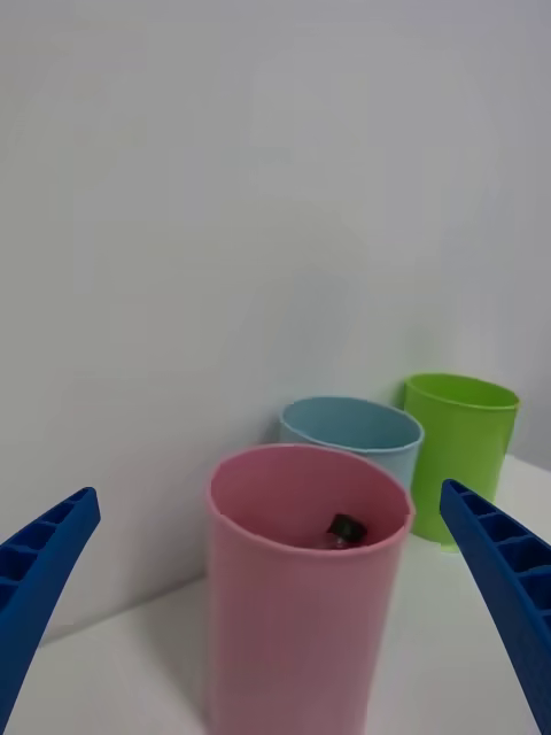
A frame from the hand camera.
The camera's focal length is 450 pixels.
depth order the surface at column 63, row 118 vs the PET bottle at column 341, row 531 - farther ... the PET bottle at column 341, row 531
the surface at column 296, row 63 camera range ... 0.444m
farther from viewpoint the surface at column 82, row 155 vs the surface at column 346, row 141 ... the surface at column 346, row 141
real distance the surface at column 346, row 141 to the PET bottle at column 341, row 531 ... 0.416m
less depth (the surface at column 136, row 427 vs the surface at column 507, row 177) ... the surface at column 136, row 427
